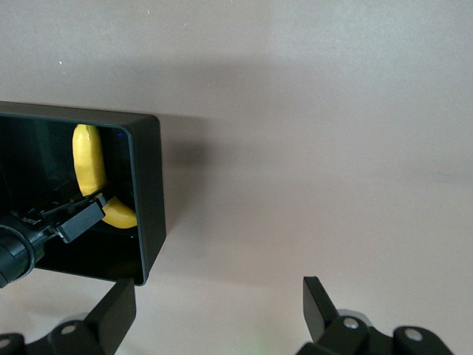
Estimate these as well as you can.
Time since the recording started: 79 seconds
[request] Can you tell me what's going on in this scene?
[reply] A dark bin sits on a pale, slightly shiny surface with a curved, banana-like object inside it. A robot gripper reaches into the bin across that object, while two more dark gripper fingers poke in from the bottom edge. The rest of the surface looks mostly empty.
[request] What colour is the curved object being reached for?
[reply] It is yellow.
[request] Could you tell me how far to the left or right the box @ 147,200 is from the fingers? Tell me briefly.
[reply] Best guess: 0.113m left.
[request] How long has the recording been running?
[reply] It has been running for 79 seconds.
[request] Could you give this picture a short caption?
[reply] Robot gripper reaching into a bin
